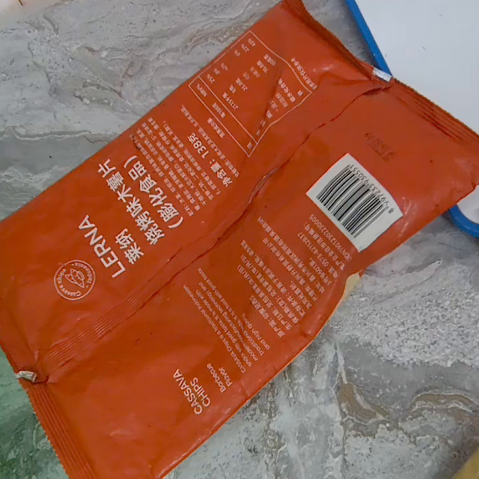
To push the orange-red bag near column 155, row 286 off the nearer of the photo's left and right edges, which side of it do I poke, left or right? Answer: Right
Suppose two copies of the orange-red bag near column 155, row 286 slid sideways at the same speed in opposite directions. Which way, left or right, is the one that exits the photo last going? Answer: Right
